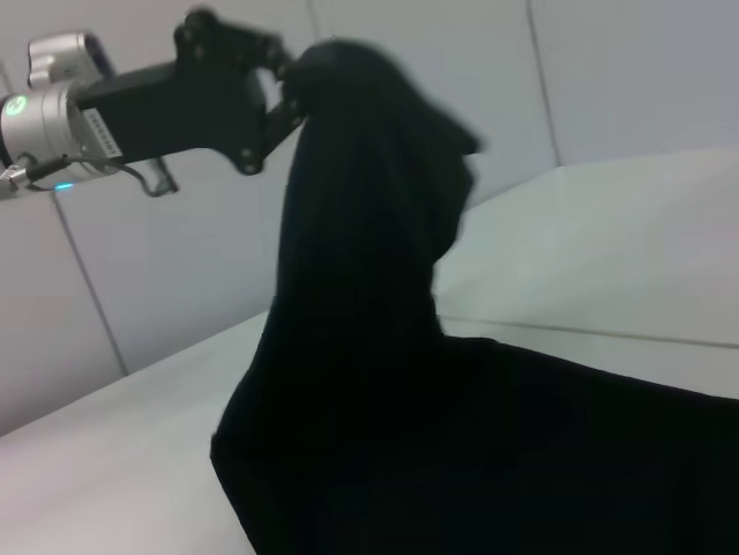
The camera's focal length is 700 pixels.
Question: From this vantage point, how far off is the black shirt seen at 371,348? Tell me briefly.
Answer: Roughly 506 mm from the viewpoint.

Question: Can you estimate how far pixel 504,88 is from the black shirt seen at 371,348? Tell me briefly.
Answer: My estimate is 767 mm.

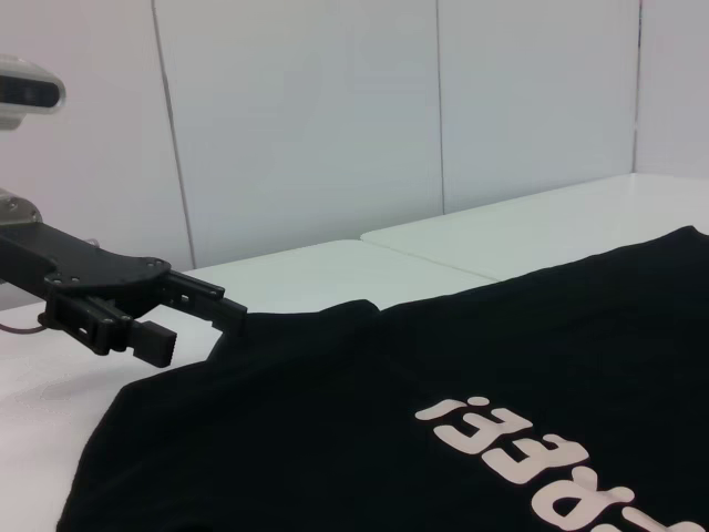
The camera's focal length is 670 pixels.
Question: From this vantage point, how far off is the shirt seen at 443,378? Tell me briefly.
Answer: Roughly 473 mm from the viewpoint.

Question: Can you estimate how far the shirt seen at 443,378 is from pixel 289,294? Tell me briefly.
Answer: My estimate is 262 mm.

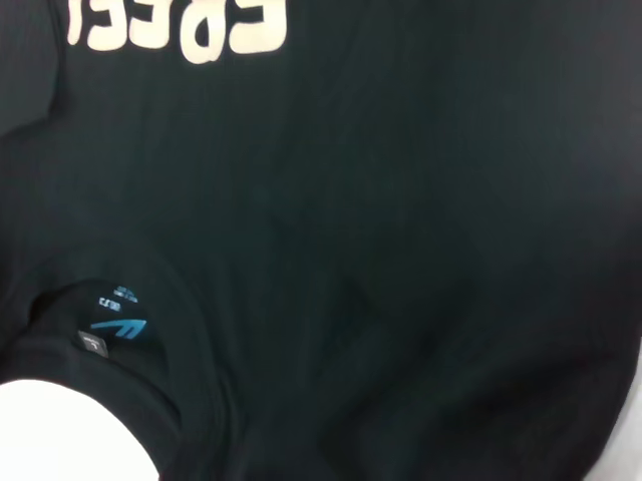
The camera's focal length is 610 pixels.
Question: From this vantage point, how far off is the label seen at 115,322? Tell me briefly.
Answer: Roughly 328 mm from the viewpoint.

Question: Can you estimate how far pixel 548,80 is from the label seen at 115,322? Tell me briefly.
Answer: My estimate is 245 mm.

